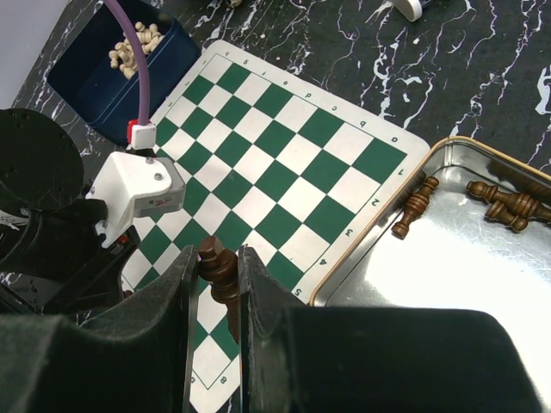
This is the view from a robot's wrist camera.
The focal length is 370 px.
Prompt: Looking down the gripper's axis, how far ahead of the tips is the board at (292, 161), in metres?
Response: ~0.214 metres

Prompt: Robot, is the pawn at (497, 214) under 0.15 metres from your finger tips?
Response: no

Prompt: Which side would I find the board on relative to my fingers, left or right?
Response: right

